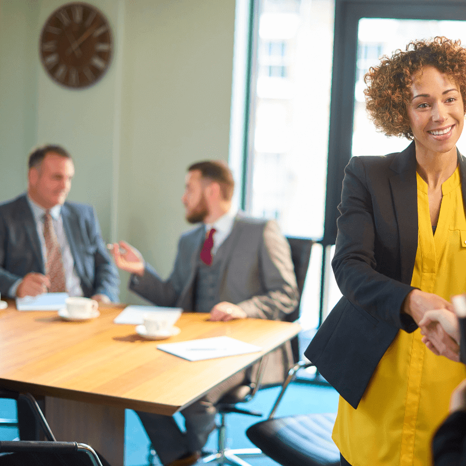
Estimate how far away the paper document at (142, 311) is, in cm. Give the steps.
Edges: (118, 314), (180, 314)
Physical size ≈ 27.6 cm
Size in the image = 180 − 118 = 62 px
Focal length ≈ 570 px
Distance = focal length × physical size / size in the image = 570 × 27.6 / 62 = 253.7 cm
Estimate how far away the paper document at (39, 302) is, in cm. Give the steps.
Edges: (15, 302), (65, 301)
Physical size ≈ 23.0 cm
Size in the image = √((65 − 15)² + (302 − 301)²) = 50 px
Distance = focal length × physical size / size in the image = 570 × 23.0 / 50 = 262.2 cm
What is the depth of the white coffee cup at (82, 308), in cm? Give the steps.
Edges: (66, 306), (98, 306)
Physical size ≈ 13.4 cm
Size in the image = 98 − 66 = 32 px
Distance = focal length × physical size / size in the image = 570 × 13.4 / 32 = 238.7 cm
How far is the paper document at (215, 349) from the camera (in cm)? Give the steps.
Edges: (156, 346), (261, 350)
Physical size ≈ 36.9 cm
Size in the image = √((261 − 156)² + (350 − 346)²) = 105 px
Distance = focal length × physical size / size in the image = 570 × 36.9 / 105 = 200.3 cm
